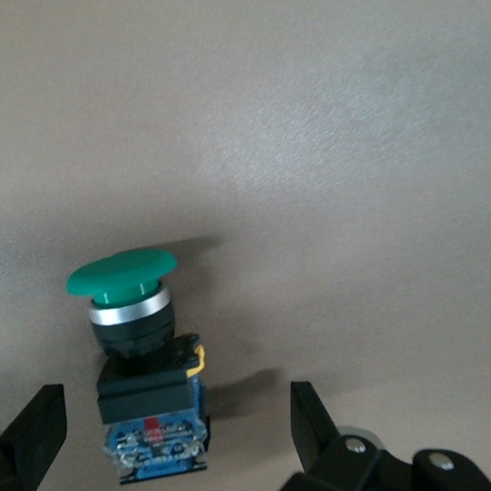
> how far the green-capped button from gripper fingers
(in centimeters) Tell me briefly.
About 6.0 centimetres from the green-capped button.
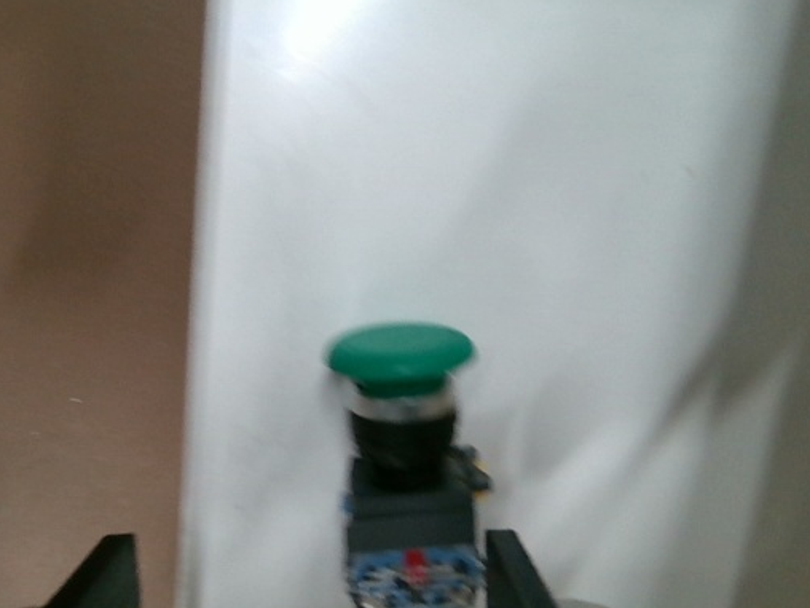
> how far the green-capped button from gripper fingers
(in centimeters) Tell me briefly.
About 5.6 centimetres from the green-capped button.
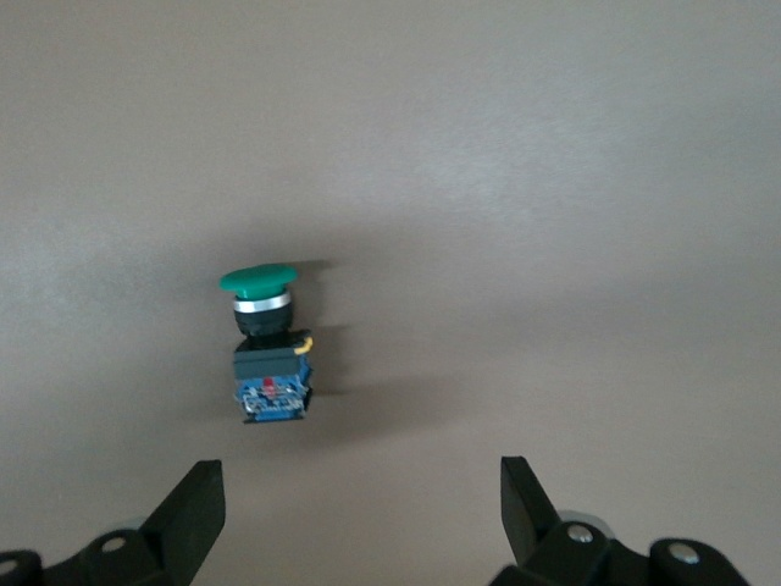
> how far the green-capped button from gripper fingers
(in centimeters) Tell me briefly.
About 12.3 centimetres from the green-capped button.
